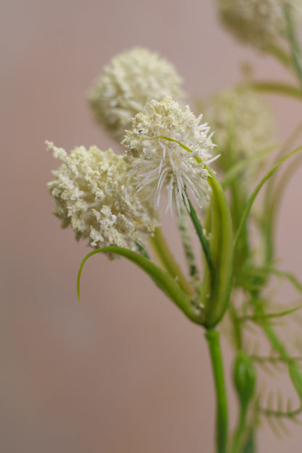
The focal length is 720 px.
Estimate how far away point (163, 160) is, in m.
0.226
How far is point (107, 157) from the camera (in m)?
0.242
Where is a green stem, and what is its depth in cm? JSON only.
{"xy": [187, 245], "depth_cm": 27.7}
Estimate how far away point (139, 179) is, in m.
0.232
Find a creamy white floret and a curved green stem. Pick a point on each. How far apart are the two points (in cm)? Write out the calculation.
Creamy white floret: pixel (168, 153), depth ~ 22.4 cm
Curved green stem: pixel (168, 260), depth ~ 27.4 cm
Gap across the image ~ 3.6 cm
Depth gap = 27.4 - 22.4 = 5.0 cm
Distance = sqrt(gap across the image**2 + depth gap**2) = sqrt(3.6**2 + 5.0**2) = 6.2 cm
